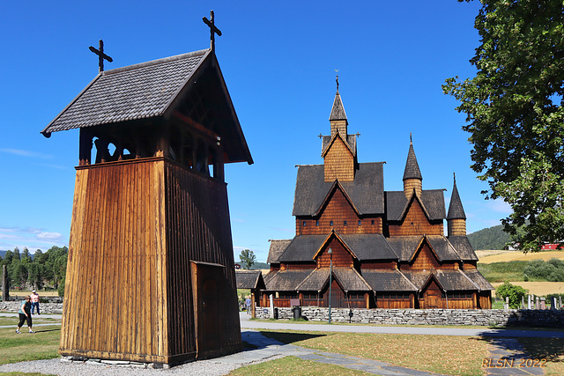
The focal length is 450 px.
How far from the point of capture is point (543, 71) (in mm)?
14172

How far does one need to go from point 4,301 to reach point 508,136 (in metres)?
46.4

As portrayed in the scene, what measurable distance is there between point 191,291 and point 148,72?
26.3 feet

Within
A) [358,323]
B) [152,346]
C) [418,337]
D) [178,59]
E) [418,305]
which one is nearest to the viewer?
[152,346]

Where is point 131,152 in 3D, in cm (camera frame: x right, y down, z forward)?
(-539, -127, 1612)

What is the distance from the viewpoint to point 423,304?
39531 mm

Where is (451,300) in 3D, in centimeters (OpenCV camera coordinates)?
(1481, 985, 3922)

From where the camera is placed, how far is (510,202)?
14.5m

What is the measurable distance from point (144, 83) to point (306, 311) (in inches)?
879

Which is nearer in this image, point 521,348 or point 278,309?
point 521,348

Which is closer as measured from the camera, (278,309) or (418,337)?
(418,337)

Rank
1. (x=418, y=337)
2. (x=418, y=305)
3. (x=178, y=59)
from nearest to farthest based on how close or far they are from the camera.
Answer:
1. (x=178, y=59)
2. (x=418, y=337)
3. (x=418, y=305)

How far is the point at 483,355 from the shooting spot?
16.3 metres

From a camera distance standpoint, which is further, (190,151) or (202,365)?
(190,151)

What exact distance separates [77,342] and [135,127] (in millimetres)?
6909

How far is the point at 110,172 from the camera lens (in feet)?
47.7

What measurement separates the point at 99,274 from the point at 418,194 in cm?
3694

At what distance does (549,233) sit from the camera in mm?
14188

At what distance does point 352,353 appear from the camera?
53.5 feet

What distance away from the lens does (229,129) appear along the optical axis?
17.8 meters

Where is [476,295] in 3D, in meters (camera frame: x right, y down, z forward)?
(16.91, 9.35, 39.09)

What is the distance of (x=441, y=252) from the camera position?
41.7 m

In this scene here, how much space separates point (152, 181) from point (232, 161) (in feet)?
18.1
